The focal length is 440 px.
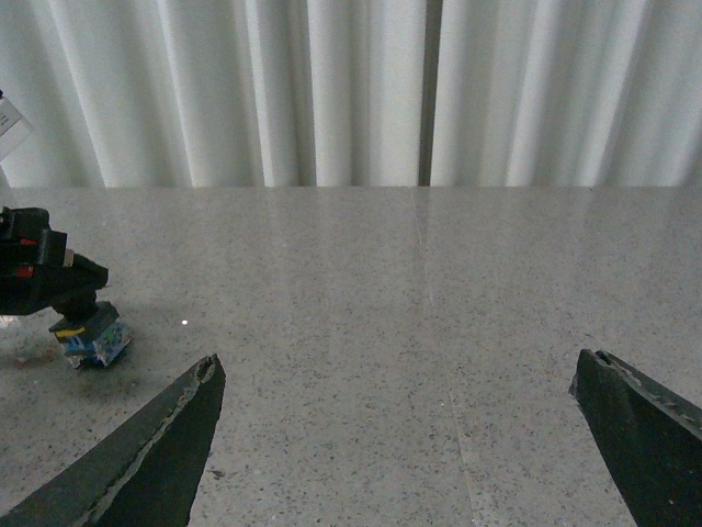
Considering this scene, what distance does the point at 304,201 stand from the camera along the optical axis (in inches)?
24.78

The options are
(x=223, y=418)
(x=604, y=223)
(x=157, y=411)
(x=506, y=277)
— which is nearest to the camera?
(x=157, y=411)

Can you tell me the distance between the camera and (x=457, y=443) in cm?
27.6

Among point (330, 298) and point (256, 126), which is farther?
point (256, 126)

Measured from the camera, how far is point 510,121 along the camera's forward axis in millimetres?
657

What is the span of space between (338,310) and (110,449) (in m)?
0.33

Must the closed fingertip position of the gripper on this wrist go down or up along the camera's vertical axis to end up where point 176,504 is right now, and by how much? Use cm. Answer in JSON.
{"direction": "down", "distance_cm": 2.1}

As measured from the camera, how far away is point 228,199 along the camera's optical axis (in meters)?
0.64

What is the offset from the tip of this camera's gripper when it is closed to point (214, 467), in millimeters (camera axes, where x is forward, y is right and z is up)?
(163, -91, -98)

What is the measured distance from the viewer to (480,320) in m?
0.39

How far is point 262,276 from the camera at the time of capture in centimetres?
45.3

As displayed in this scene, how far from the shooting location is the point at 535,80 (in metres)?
0.61

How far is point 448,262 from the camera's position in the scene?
0.47 metres

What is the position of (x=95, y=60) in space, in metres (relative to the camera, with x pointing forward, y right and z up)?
(0.618, -0.365, 0.297)

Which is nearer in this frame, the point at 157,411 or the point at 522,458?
the point at 157,411

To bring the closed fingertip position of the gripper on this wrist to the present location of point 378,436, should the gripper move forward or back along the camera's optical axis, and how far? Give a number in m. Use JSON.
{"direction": "forward", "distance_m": 0.181}

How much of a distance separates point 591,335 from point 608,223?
0.853ft

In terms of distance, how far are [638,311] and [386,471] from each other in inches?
11.39

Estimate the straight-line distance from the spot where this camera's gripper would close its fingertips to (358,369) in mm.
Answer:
240

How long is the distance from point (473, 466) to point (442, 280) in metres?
0.21

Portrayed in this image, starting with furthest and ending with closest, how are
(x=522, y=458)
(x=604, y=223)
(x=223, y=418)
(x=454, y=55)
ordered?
(x=454, y=55), (x=604, y=223), (x=223, y=418), (x=522, y=458)

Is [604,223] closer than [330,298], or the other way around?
[330,298]

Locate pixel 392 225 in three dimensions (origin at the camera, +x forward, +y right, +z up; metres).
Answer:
(0.555, 0.052, 0.055)

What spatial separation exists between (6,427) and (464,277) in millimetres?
394

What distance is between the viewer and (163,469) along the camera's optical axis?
0.242ft

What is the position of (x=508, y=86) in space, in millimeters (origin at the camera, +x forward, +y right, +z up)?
(634, 229, 266)

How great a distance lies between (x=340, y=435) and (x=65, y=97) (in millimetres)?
691
